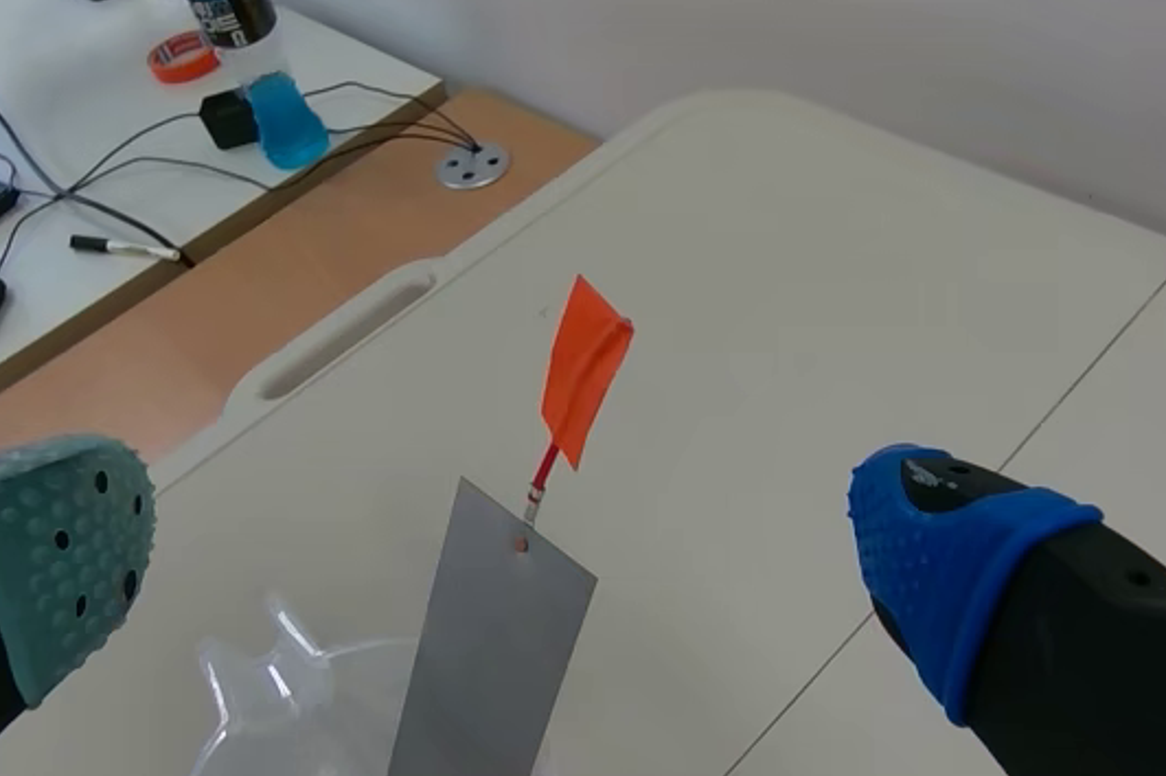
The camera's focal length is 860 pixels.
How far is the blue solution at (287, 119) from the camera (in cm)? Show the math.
Real size ≈ 5.9 cm
Edge pixels: (259, 134), (310, 108)
Size in the image = √((310 − 259)² + (134 − 108)²) = 57 px
Depth = focal length × real size ÷ size in the image = 860 × 5.9 ÷ 57 = 89.0 cm
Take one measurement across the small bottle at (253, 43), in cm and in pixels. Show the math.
Real size ≈ 6.0 cm
Edge pixels: (223, 59), (277, 32)
Size in the image = √((277 − 223)² + (59 − 32)²) = 60 px
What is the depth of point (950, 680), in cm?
9.4
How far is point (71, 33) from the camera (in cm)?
118.4
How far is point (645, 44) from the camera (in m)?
0.718
